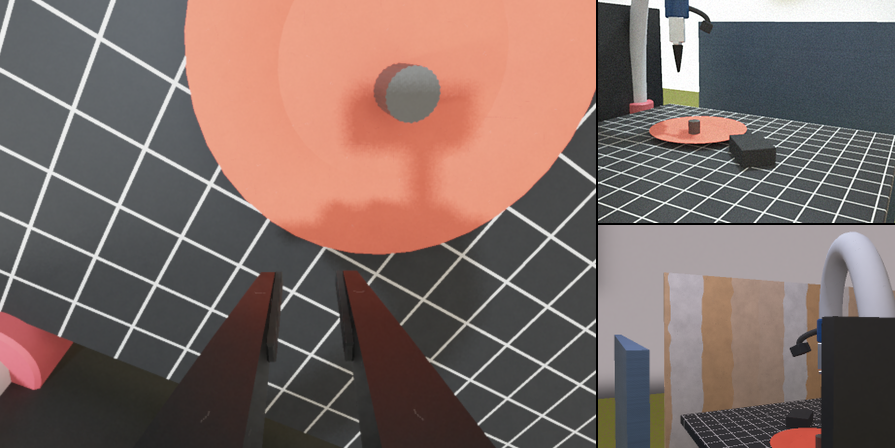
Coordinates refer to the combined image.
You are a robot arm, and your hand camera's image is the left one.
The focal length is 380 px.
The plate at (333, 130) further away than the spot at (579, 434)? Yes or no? no
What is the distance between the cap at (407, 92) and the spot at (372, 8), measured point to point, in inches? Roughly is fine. 2 inches
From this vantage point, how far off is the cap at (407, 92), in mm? 197 millimeters
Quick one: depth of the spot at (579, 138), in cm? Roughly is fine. 25 centimeters
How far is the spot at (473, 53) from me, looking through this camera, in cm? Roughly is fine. 22 centimeters
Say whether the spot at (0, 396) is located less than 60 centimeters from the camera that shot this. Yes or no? yes
